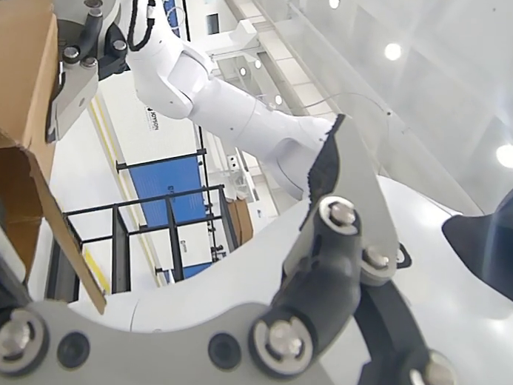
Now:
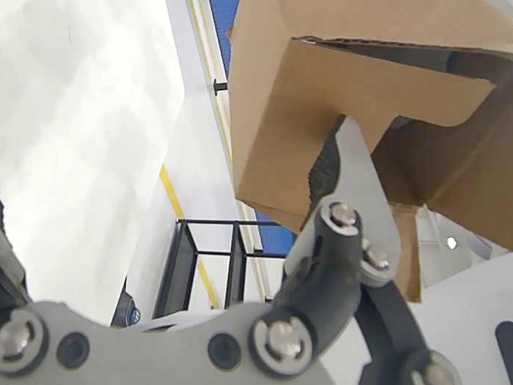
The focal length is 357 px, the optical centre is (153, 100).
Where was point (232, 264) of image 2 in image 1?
[115, 245]
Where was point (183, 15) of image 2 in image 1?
hidden
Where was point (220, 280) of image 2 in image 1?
[107, 264]
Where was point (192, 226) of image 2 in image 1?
[74, 218]
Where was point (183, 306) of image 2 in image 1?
[74, 299]
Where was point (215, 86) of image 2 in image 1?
hidden
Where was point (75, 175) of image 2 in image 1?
out of view
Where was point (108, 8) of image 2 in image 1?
out of view
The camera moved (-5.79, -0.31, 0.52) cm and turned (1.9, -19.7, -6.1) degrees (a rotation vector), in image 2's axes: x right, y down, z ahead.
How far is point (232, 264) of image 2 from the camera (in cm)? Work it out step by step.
In image 1: (115, 245)
Lens distortion: small
Corrected for the turn = (115, 245) rotated by (-1.9, 19.7, 6.1) degrees = (223, 263)
Disparity in x = 223 − 232 = -9 px, too small to triangulate
Depth by eye ≈ 198.3 cm
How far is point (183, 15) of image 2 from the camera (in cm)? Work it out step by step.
In image 1: hidden, so can't triangulate
Depth by eye ≈ 295.9 cm
